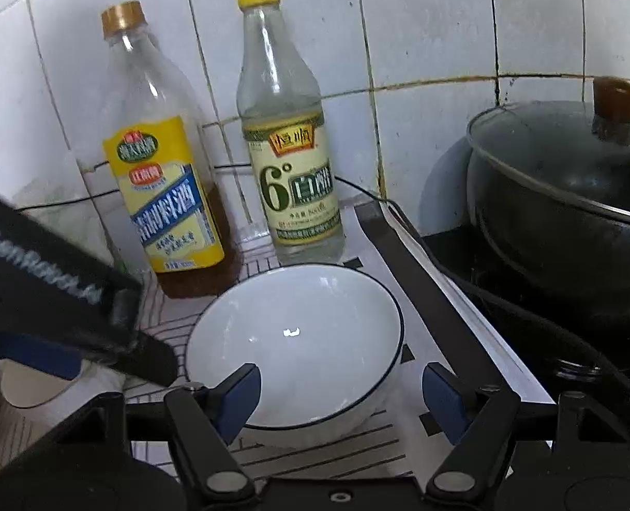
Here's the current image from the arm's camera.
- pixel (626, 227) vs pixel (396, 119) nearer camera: pixel (626, 227)
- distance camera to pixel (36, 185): 299mm
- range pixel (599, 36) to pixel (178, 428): 603mm
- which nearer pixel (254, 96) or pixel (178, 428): pixel (178, 428)
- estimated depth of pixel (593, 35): 350mm
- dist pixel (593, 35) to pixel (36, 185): 679mm
